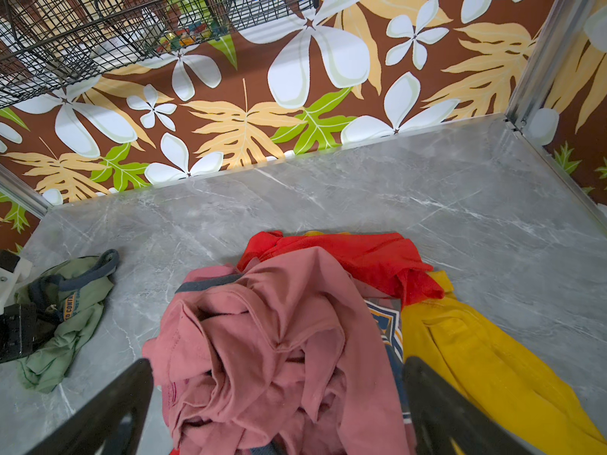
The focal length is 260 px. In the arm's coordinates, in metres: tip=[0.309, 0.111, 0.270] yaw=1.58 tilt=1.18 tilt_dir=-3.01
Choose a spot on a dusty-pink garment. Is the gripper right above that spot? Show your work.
Dusty-pink garment: at (266, 354)
Going straight down, the gripper lands at: (325, 417)
Gap right in the picture ≈ -0.041 m
Gap up in the picture ≈ 0.040 m
Picture right, in the arm's axes = (cos(yaw), sin(yaw)) = (cos(1.58), sin(1.58)) = (-0.009, 1.000)
Picture up, in the arm's axes = (-sin(yaw), cos(yaw)) = (-1.000, -0.009)
Move = gap right * picture right + gap up * picture up = -0.041 * (-0.009, 1.000) + 0.040 * (-1.000, -0.009) = (-0.040, -0.041) m
New position = tip + move = (0.309, 0.111) + (-0.040, -0.041) = (0.269, 0.070) m
Length of the move = sqrt((-0.040)^2 + (-0.041)^2) = 0.057 m
Lined up (within 0.02 m)? 0.057 >= 0.02, so no
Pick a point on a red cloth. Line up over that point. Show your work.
Red cloth: at (380, 258)
Going straight down, the gripper lands at: (325, 417)
Gap right in the picture ≈ 0.083 m
Gap up in the picture ≈ 0.146 m
Picture right, in the arm's axes = (cos(yaw), sin(yaw)) = (cos(1.58), sin(1.58)) = (-0.009, 1.000)
Picture up, in the arm's axes = (-sin(yaw), cos(yaw)) = (-1.000, -0.009)
Move = gap right * picture right + gap up * picture up = 0.083 * (-0.009, 1.000) + 0.146 * (-1.000, -0.009) = (-0.147, 0.082) m
New position = tip + move = (0.309, 0.111) + (-0.147, 0.082) = (0.162, 0.193) m
Length of the move = sqrt((-0.147)^2 + 0.082^2) = 0.168 m
Lined up to begin with (within 0.02 m)? 0.168 >= 0.02, so no
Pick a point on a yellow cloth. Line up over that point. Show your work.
Yellow cloth: at (486, 365)
Going straight down, the gripper lands at: (325, 417)
Gap right in the picture ≈ 0.159 m
Gap up in the picture ≈ 0.040 m
Picture right, in the arm's axes = (cos(yaw), sin(yaw)) = (cos(1.58), sin(1.58)) = (-0.009, 1.000)
Picture up, in the arm's axes = (-sin(yaw), cos(yaw)) = (-1.000, -0.009)
Move = gap right * picture right + gap up * picture up = 0.159 * (-0.009, 1.000) + 0.040 * (-1.000, -0.009) = (-0.041, 0.159) m
New position = tip + move = (0.309, 0.111) + (-0.041, 0.159) = (0.268, 0.270) m
Length of the move = sqrt((-0.041)^2 + 0.159^2) = 0.164 m
Lined up to begin with (within 0.02 m)? 0.164 >= 0.02, so no
